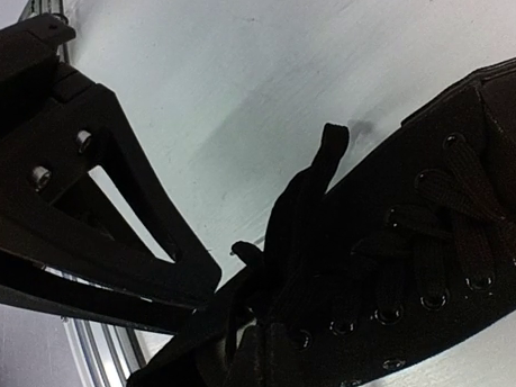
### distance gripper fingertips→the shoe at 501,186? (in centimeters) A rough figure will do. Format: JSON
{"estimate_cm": 8}

